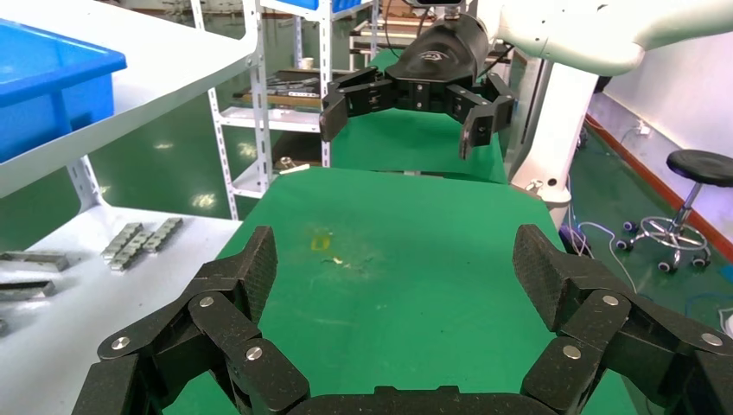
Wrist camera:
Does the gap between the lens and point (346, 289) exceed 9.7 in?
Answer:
Yep.
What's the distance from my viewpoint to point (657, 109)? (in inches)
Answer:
Roughly 122.4 in.
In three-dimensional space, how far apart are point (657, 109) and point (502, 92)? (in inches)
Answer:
Roughly 146.6 in.
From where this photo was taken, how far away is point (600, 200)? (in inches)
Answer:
Roughly 110.0 in.
